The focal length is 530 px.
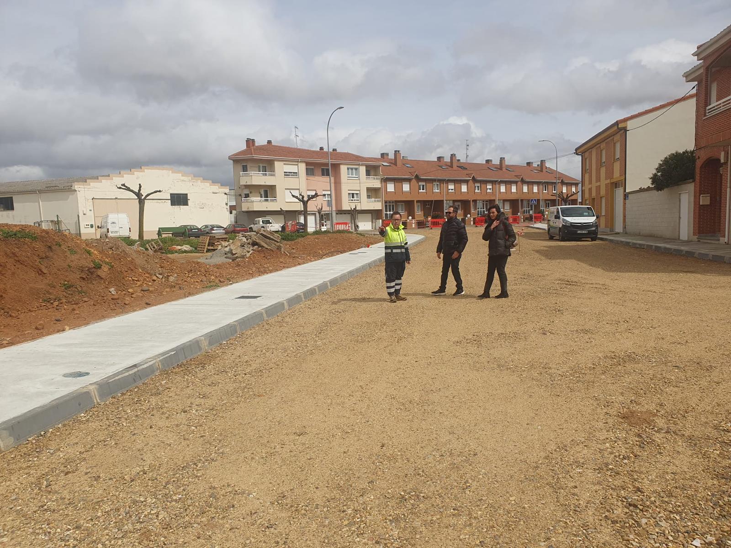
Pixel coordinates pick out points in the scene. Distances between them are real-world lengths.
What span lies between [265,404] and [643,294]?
7.47 metres

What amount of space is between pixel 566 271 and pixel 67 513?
12.7 m

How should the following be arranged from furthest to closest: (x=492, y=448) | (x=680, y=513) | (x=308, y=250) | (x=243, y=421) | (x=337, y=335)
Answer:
(x=308, y=250)
(x=337, y=335)
(x=243, y=421)
(x=492, y=448)
(x=680, y=513)

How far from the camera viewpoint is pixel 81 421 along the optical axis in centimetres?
430

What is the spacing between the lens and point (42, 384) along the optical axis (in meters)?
4.79

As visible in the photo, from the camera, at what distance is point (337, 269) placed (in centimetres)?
1570

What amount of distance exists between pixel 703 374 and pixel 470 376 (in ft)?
6.70

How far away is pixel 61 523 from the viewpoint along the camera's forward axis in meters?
2.84

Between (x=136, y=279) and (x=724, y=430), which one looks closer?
(x=724, y=430)

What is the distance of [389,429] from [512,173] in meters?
78.8

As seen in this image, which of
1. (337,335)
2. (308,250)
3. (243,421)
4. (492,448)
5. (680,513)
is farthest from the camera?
(308,250)

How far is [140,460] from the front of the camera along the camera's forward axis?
140 inches

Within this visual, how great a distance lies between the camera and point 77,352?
5.99m

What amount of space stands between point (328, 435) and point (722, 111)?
1954 cm

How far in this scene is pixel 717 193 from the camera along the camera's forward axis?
64.9ft

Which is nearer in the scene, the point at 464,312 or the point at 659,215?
the point at 464,312

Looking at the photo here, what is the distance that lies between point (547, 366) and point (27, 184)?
2388 inches

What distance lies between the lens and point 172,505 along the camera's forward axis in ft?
9.76

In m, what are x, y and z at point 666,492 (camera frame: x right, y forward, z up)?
(1.63, 2.88, -1.18)

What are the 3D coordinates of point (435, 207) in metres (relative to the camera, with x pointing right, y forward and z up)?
(9.09, 69.25, 8.68)

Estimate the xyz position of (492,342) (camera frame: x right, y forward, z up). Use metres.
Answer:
(1.53, 6.37, -0.82)

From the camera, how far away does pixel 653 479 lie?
301 cm

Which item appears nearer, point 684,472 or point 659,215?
point 684,472
